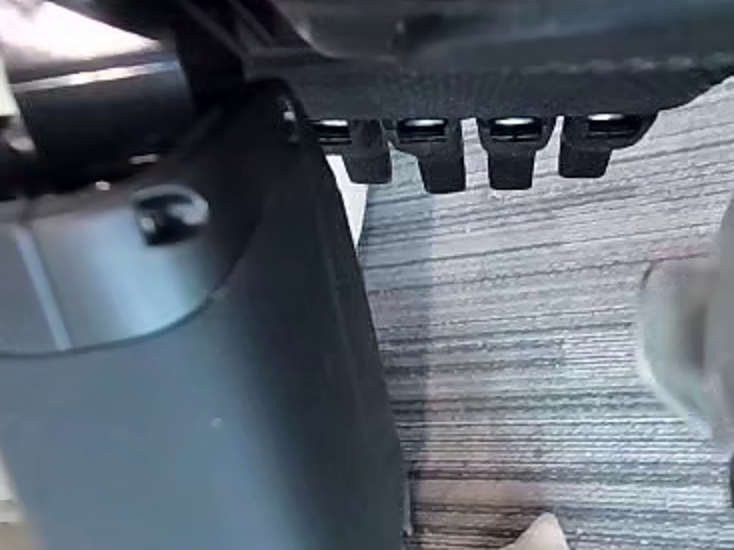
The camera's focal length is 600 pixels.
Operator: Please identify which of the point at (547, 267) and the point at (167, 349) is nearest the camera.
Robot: It's the point at (167, 349).
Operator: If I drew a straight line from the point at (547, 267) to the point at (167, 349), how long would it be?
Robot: It comes to 43.1 cm.
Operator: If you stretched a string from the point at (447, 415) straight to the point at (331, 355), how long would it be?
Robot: My estimate is 41.2 cm.
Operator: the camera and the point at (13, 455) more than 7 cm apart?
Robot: Nope
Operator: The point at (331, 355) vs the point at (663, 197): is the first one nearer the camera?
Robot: Yep
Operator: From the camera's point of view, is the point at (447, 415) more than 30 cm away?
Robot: Yep
